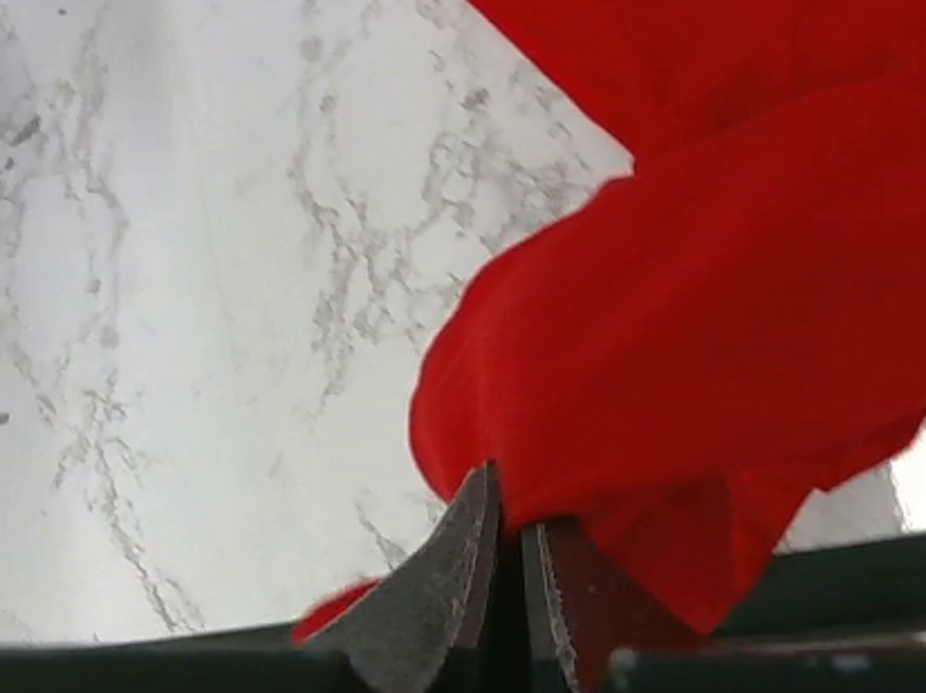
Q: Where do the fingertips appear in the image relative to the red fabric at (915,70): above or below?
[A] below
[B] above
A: A
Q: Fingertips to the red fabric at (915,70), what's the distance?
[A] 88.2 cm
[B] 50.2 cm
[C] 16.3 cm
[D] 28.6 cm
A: D
